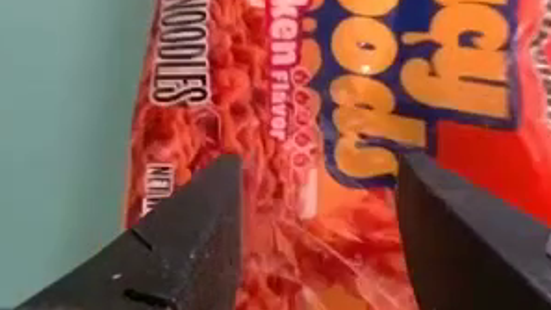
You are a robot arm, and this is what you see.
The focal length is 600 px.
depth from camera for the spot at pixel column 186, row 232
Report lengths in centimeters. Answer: Looks like 7.6 centimeters.
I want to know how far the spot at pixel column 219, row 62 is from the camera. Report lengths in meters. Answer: Its depth is about 0.139 meters.
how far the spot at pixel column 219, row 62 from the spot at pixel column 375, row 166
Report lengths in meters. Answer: roughly 0.043 meters
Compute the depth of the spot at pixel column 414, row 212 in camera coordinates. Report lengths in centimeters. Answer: Close to 10.2 centimeters.
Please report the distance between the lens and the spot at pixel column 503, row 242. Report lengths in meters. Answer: Its depth is about 0.075 meters.
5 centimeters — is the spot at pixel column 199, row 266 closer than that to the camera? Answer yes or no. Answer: no
